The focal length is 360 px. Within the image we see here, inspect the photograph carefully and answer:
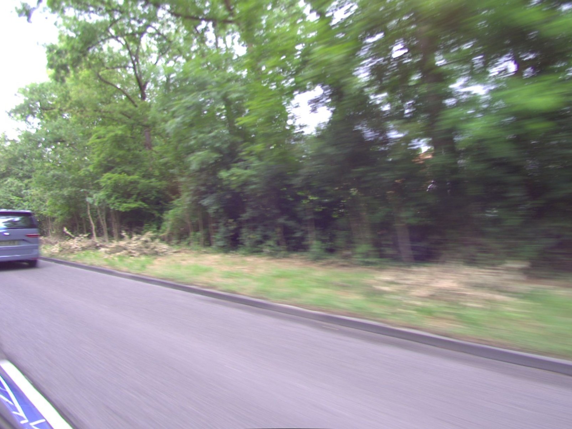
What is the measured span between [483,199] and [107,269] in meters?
9.87

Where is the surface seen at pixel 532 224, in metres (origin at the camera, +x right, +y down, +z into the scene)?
(4.35, 0.18, 6.24)

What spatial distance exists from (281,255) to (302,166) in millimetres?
2881

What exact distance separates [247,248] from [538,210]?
8947 mm

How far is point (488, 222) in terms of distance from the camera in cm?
730

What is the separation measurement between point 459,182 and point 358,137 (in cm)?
231

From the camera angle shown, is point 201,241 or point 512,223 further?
point 201,241

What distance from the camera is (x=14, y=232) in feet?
32.5

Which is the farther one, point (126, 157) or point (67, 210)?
point (67, 210)

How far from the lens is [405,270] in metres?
6.65

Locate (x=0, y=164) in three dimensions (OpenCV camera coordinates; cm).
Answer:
(-2407, -409, 3045)

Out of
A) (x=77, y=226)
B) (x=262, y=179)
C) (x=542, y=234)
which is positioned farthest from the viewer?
(x=77, y=226)

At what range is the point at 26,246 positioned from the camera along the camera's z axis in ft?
33.5

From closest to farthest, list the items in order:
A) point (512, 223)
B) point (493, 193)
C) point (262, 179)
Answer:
point (493, 193) → point (512, 223) → point (262, 179)

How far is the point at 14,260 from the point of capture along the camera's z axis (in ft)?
32.5

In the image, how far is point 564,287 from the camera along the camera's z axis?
5.17 metres

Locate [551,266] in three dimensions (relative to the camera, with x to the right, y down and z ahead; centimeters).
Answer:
(526, 100, 699)

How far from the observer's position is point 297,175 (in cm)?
1124

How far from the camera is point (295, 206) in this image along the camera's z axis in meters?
11.7

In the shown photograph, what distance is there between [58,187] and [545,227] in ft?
68.9

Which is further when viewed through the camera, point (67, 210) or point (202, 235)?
point (67, 210)

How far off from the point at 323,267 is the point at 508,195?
4.18 meters

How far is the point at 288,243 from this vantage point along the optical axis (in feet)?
43.0
